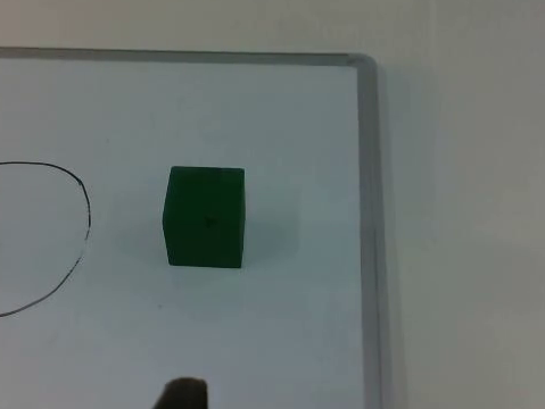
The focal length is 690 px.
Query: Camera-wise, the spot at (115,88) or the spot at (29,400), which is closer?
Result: spot at (29,400)
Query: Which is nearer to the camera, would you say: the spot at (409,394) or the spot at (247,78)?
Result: spot at (409,394)
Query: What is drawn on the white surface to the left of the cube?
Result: a thin black curved line
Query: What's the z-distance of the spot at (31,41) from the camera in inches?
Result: 25.6
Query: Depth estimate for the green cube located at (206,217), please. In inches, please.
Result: 16.7
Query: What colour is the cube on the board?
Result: dark green
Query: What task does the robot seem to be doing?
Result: possibly moving the block into the drawn outline
